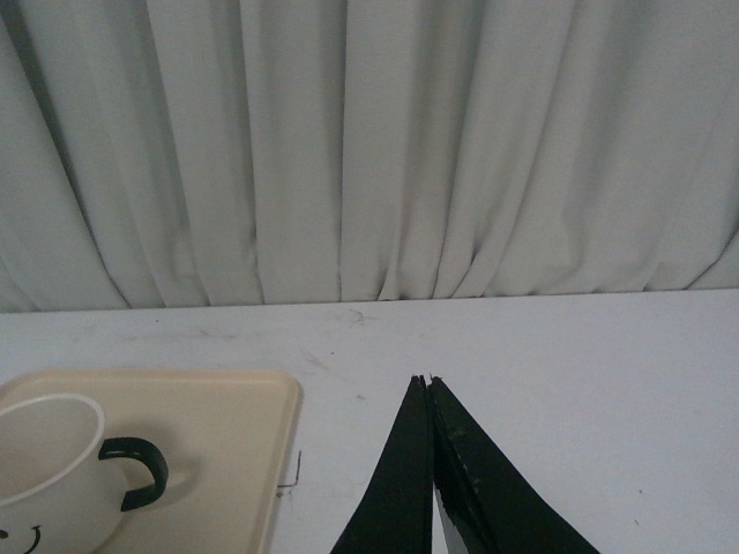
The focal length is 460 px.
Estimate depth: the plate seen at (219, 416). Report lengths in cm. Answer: Close to 44.0 centimetres.
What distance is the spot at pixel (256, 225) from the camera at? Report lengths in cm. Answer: It's about 50.0 centimetres away.
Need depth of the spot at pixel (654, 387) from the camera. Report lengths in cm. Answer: 47.7 centimetres from the camera.
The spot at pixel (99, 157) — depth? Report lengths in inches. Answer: Roughly 17.9 inches.
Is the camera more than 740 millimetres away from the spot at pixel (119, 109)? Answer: No
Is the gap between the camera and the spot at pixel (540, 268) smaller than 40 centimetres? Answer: No
